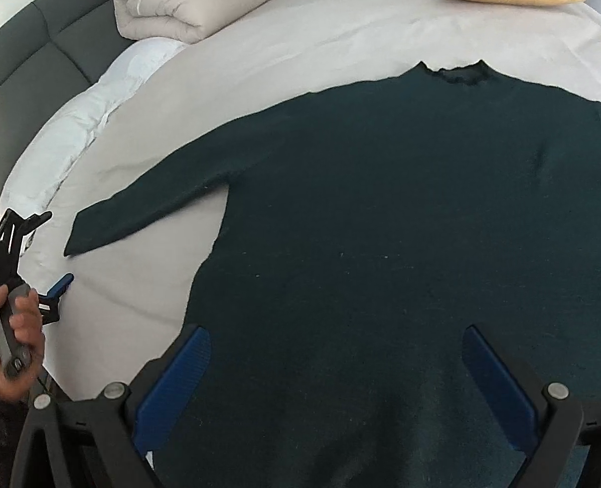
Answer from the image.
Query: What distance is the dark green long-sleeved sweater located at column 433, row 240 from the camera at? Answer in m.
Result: 0.195 m.
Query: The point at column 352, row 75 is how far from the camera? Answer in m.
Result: 0.415 m.
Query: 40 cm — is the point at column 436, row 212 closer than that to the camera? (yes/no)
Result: Yes.
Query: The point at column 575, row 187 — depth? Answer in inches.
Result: 6.7 in.
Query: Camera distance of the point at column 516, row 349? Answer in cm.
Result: 13.7 cm.
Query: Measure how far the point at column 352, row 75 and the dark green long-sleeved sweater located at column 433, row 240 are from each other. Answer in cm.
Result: 33.7 cm.
